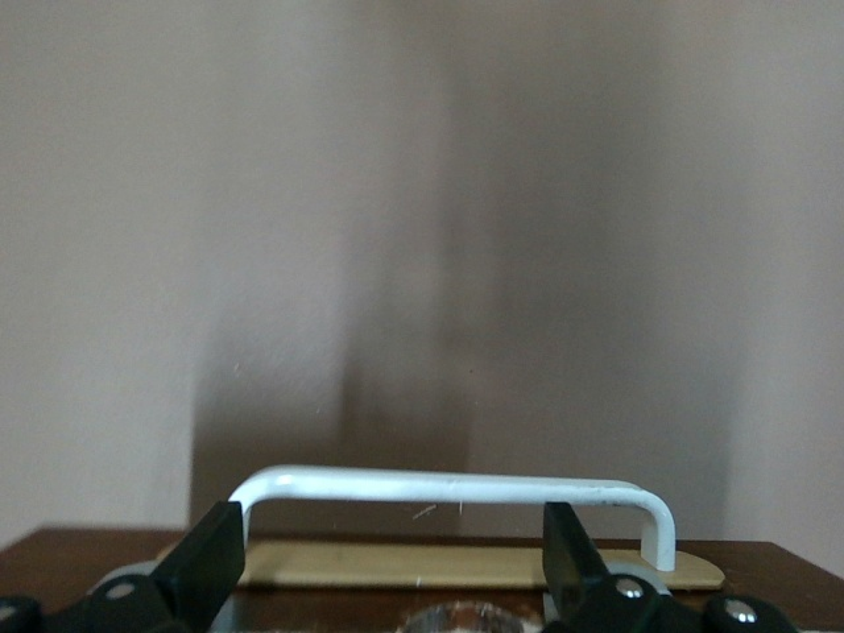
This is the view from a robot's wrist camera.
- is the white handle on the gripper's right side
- No
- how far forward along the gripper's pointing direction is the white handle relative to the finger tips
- 2.6 cm
